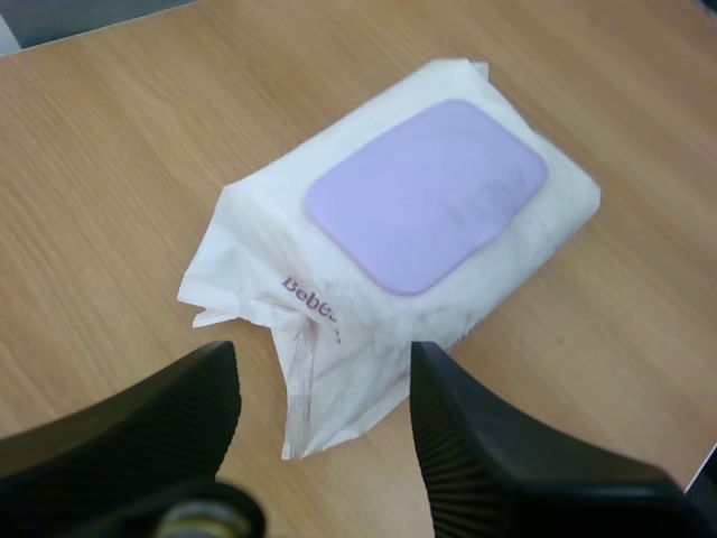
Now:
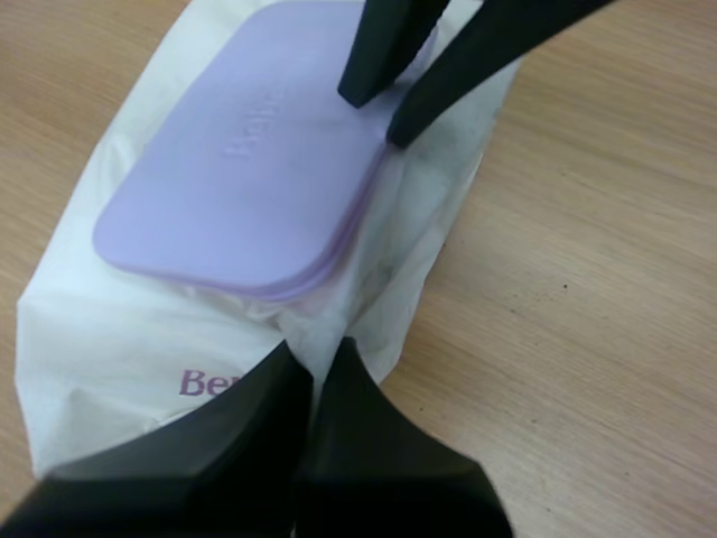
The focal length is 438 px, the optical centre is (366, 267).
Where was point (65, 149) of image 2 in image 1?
[271, 111]
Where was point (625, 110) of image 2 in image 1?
[660, 243]
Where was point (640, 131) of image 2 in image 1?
[664, 262]
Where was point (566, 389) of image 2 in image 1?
[545, 403]
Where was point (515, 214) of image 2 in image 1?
[555, 280]
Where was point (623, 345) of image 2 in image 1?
[594, 393]
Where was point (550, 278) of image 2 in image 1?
[562, 330]
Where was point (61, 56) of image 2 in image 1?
[287, 48]
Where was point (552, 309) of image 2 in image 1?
[556, 350]
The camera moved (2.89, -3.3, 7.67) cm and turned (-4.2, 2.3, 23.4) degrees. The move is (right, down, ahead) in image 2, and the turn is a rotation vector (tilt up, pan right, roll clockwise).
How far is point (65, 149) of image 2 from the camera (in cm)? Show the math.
In image 1: (271, 111)
Lens distortion: small
Without the rotation = (271, 111) rotated by (4.2, -2.3, -23.4) degrees = (187, 129)
Shift in x = 187 - 65 = 122 px
Pixels from centre = 187 - 366 = -179 px
Depth = (focal length * move right - pixels from centre * move ahead) / shift = (438 * 2.89 - (-179) * 7.67) / 122 = (1265.82 - (-1372.93)) / 122 = 2638.75 / 122 = 21.6 cm
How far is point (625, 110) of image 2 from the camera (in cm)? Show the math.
In image 1: (660, 243)
Lens distortion: small
Without the rotation = (660, 243) rotated by (4.2, -2.3, -23.4) degrees = (601, 102)
Shift in x = 601 - 625 = -24 px
Pixels from centre = 601 - 366 = 235 px
Depth = (focal length * move right - pixels from centre * move ahead) / shift = (438 * 2.89 - 235 * 7.67) / (-24) = (1265.82 - 1802.45) / (-24) = -536.63 / (-24) = 22.4 cm
